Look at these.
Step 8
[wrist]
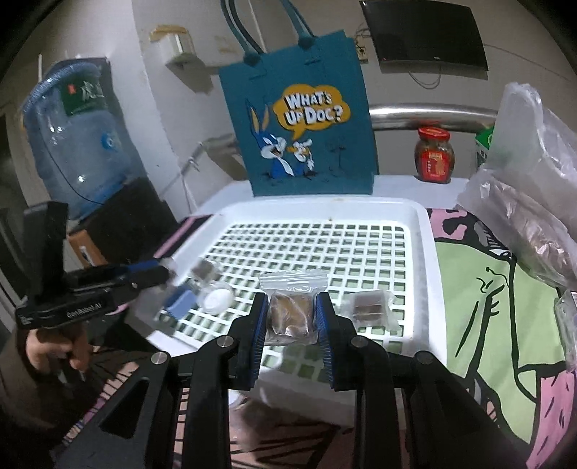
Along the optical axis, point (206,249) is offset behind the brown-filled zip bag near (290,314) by 197 millimetres.
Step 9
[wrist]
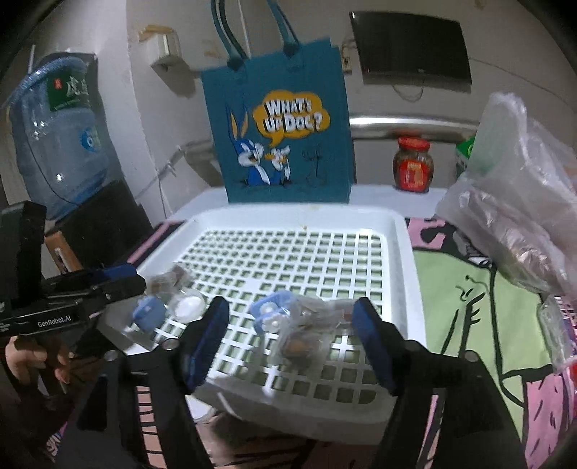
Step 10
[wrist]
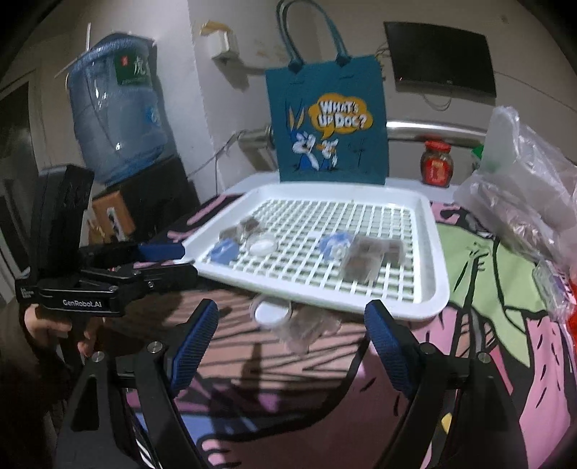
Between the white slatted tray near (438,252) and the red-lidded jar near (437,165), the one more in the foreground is the white slatted tray.
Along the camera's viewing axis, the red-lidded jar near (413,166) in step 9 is 341 millimetres out.
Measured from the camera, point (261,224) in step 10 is 317 millimetres away.
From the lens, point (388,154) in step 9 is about 427 millimetres away.
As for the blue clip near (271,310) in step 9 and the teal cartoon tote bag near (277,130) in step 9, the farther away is the teal cartoon tote bag.
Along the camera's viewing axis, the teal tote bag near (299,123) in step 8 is 360 millimetres out.
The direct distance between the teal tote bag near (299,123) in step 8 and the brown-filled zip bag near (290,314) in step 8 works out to 350 millimetres.
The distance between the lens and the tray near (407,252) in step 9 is 192 millimetres.
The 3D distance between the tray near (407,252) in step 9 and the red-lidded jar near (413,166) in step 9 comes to 237 millimetres.
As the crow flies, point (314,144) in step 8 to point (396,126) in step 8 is 179 millimetres.
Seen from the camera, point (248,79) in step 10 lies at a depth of 594 millimetres.
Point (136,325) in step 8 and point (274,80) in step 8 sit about 431 millimetres from each other.
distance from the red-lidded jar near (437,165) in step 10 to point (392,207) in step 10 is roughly 199 millimetres
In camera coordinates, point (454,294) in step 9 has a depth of 174 millimetres.
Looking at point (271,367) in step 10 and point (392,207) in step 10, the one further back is point (392,207) in step 10.
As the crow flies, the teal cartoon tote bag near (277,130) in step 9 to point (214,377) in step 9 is 381 millimetres.
